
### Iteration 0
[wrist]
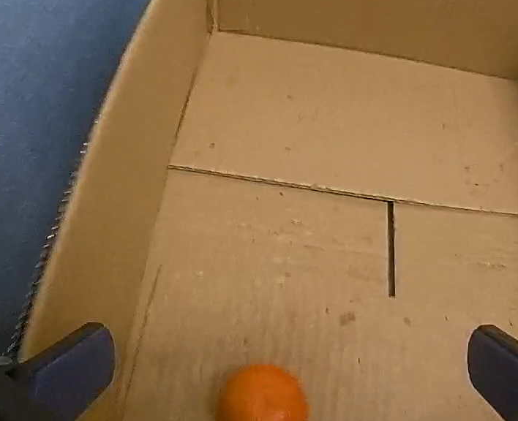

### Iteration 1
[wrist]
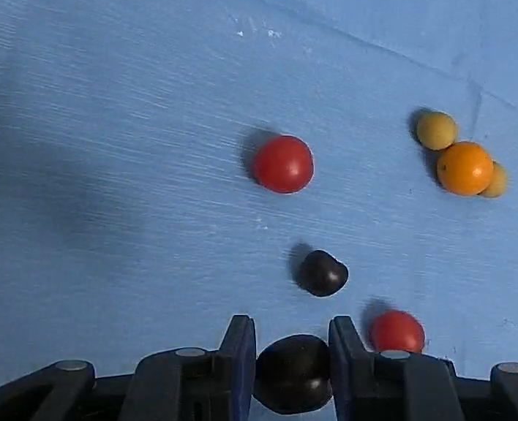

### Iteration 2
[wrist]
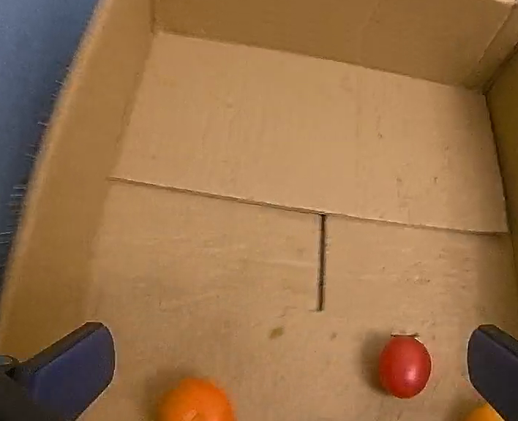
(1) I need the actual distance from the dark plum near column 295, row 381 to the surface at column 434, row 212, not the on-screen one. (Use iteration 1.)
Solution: 246 mm
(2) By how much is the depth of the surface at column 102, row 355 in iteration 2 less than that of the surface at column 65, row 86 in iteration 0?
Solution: 127 mm

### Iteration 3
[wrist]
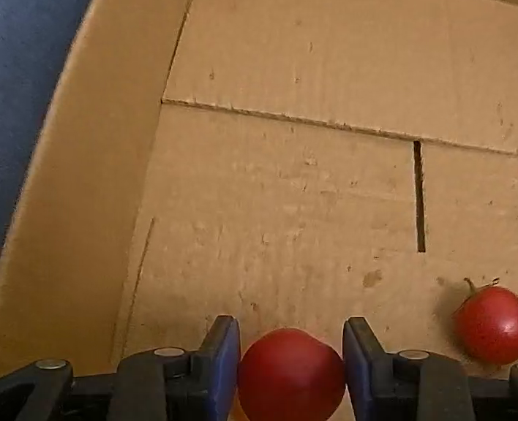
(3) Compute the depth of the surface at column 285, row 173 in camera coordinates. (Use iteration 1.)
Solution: 284 mm

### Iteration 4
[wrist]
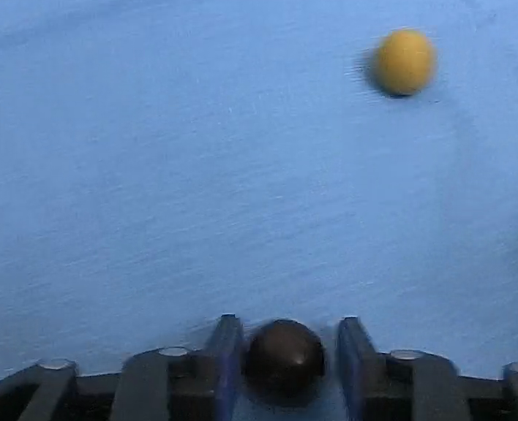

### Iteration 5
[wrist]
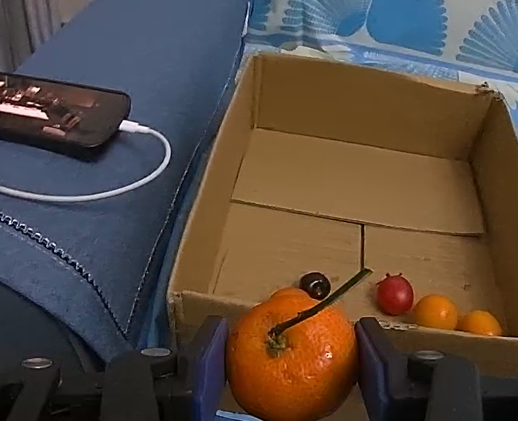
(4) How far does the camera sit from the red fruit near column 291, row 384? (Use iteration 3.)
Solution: 145 mm
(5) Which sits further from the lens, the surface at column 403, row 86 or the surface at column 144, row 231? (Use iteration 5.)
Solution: the surface at column 403, row 86
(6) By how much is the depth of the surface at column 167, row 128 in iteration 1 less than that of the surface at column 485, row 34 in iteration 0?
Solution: 77 mm
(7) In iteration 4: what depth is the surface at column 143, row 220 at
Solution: 194 mm
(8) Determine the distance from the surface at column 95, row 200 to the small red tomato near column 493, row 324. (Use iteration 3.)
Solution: 163 mm
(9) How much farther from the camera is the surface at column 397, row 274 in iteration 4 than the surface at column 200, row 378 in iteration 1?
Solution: 78 mm
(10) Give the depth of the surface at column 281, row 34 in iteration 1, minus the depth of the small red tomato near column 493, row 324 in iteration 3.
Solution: 104 mm
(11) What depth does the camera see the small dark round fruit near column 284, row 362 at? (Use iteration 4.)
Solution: 151 mm
